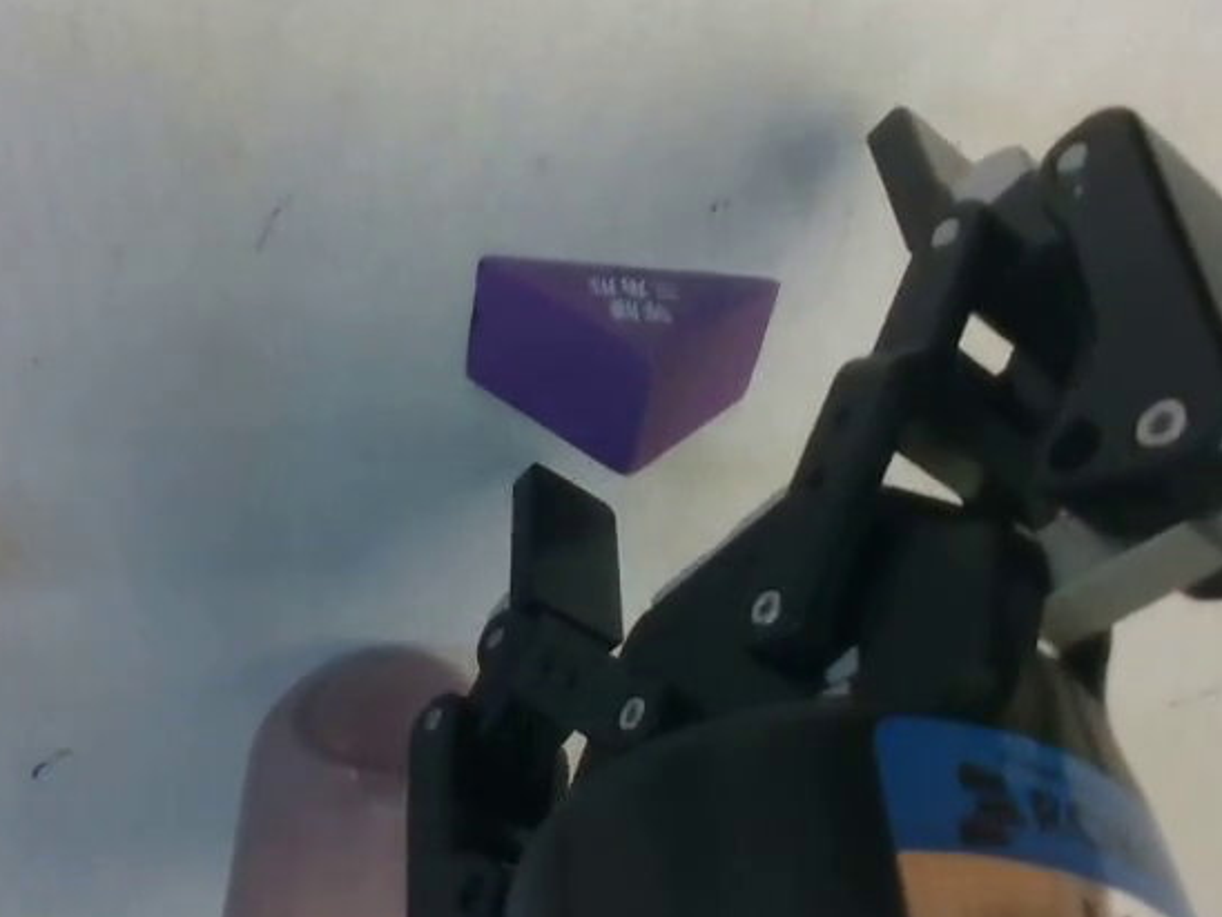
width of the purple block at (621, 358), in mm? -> 37 mm
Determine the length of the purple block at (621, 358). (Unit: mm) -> 56 mm
